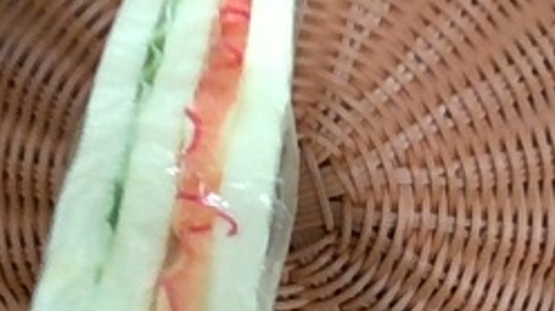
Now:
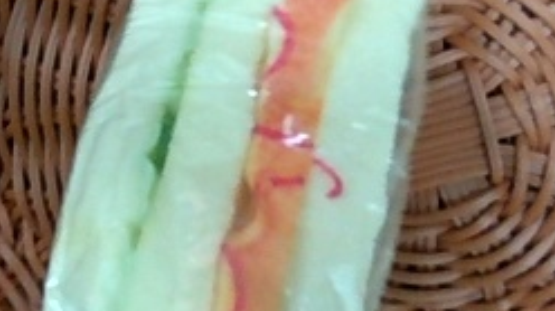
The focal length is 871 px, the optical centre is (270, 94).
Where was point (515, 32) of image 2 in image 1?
[337, 119]
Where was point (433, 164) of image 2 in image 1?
hidden
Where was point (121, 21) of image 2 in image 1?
[45, 113]
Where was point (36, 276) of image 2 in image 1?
out of view
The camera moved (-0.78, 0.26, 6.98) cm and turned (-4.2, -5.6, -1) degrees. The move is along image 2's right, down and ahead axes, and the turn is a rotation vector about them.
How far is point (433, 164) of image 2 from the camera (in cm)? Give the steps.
Match in image 1: hidden, so can't triangulate
Depth: about 21.0 cm
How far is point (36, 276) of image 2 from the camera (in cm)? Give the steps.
Match in image 1: out of view, so can't triangulate
Depth: about 23.2 cm
